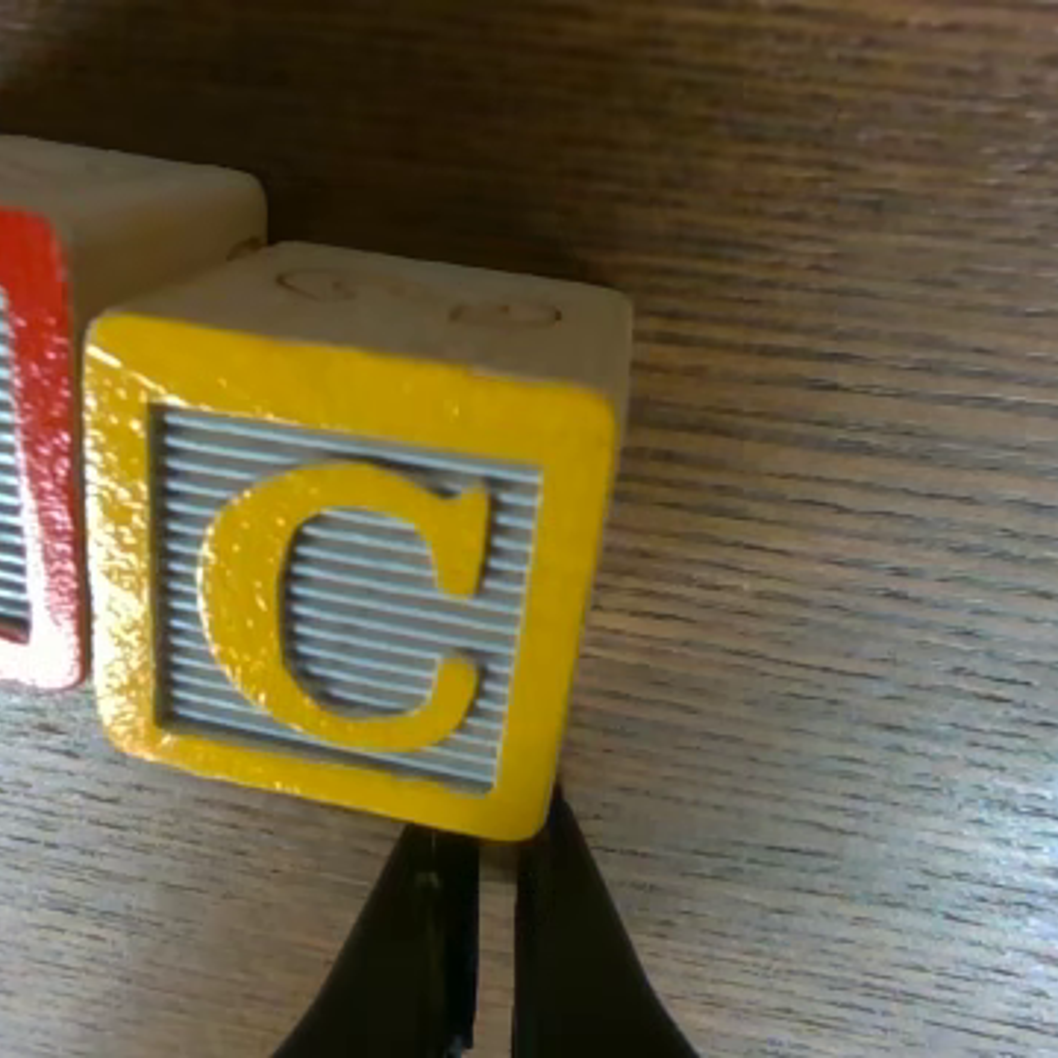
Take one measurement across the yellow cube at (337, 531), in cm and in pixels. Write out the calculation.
Actual size: about 2.9 cm
Opposite edges: (87, 495), (593, 569)
Size in pixels = sqrt((593 - 87)^2 + (569 - 495)^2) = 511 px
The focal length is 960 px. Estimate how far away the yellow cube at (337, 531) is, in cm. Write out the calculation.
Distance = focal length * actual size / size in pixels = 960 * 2.9 / 511 = 5.4 cm
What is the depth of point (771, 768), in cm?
8.9
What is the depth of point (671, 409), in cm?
7.8
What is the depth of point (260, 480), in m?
0.053
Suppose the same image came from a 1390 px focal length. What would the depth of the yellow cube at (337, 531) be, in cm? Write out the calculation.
Distance = focal length * actual size / size in pixels = 1390 * 2.9 / 511 = 7.9 cm
